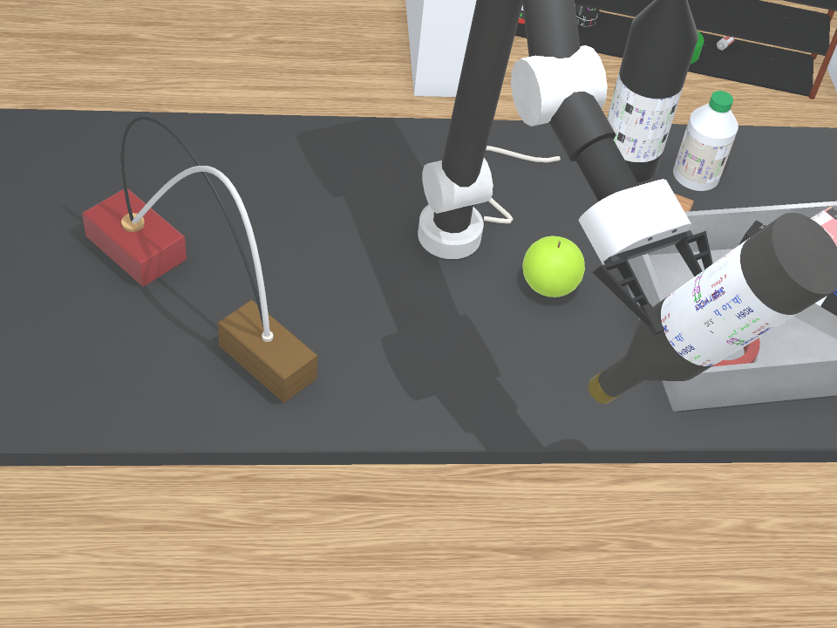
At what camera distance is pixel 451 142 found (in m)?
1.57

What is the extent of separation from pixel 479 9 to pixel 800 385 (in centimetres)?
60.7

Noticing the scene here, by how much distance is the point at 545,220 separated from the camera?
5.784 feet

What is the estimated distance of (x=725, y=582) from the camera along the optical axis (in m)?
2.44

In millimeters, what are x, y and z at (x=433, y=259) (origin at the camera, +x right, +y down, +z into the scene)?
(20, -72, 1699)

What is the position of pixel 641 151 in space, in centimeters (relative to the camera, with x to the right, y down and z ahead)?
(30.8, -22.5, 177.9)

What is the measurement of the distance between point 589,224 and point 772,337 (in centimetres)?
57.0

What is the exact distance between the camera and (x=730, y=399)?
1.57 m

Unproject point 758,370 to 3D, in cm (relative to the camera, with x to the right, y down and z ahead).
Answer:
(40.5, 6.7, 153.3)

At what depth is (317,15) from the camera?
3450 millimetres

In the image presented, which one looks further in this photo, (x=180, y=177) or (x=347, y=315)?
(x=347, y=315)

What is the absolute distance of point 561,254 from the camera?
5.329 feet

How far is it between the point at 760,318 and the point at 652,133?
0.71 metres

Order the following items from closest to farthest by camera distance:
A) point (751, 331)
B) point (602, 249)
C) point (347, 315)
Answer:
point (751, 331), point (602, 249), point (347, 315)

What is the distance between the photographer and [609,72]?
3.40 m

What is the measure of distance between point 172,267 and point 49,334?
17.8 centimetres

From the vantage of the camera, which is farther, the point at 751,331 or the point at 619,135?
the point at 619,135

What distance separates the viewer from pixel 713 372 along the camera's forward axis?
152.0cm

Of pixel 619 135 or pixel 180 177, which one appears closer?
pixel 180 177

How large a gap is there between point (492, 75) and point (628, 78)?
1.051 ft

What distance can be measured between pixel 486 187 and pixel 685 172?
0.35 metres

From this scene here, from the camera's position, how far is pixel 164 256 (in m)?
1.62

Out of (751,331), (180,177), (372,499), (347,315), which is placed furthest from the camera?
(372,499)
